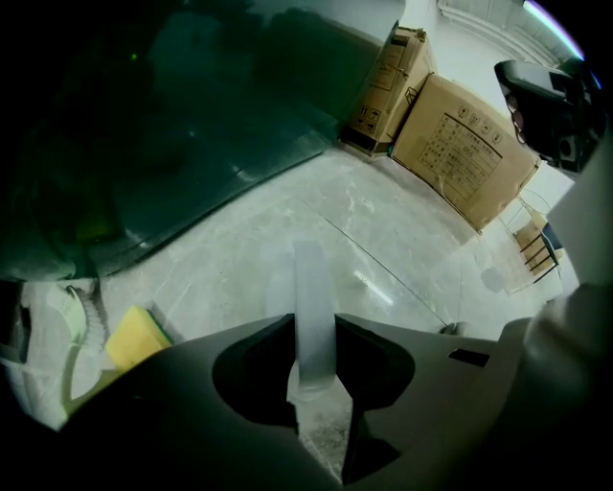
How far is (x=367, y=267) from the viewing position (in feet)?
0.693

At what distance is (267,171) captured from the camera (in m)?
0.250

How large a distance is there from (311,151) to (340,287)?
323 mm

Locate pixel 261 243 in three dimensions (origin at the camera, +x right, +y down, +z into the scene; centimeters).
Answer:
(-6.7, -0.4, 20.2)

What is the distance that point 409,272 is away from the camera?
22.1 centimetres

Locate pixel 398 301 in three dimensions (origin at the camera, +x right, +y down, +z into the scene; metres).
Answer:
(0.135, 0.083, 0.188)

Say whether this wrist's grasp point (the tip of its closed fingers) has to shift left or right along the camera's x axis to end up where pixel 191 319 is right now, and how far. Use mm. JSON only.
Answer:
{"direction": "left", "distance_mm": 142}

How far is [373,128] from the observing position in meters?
0.450

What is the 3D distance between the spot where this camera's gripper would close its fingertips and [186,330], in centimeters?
15.2

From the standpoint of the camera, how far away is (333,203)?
0.920ft

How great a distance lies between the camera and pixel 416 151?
0.482 meters

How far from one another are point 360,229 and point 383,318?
0.152 meters

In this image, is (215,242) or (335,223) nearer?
(215,242)

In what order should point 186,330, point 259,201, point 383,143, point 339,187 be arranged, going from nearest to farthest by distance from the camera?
point 186,330
point 259,201
point 339,187
point 383,143

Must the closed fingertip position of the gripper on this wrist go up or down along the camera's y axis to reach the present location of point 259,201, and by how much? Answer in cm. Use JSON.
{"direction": "up", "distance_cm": 13.2}

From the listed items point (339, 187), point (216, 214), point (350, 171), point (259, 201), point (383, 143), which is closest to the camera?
point (216, 214)

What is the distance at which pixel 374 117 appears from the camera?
419mm

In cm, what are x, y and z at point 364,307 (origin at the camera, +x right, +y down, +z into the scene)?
(7.4, 8.1, 17.5)

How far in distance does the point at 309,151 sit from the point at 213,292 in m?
0.352

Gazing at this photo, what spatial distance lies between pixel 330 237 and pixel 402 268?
137 millimetres

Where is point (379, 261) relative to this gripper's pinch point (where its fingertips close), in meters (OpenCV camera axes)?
(0.109, -0.028, 0.112)

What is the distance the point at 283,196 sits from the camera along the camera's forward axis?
267mm

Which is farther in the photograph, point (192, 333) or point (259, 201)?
point (259, 201)

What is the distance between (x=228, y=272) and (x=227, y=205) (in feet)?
0.418

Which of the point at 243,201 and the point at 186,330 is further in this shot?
the point at 243,201

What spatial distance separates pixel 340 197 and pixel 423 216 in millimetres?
262

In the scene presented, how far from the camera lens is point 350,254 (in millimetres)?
218
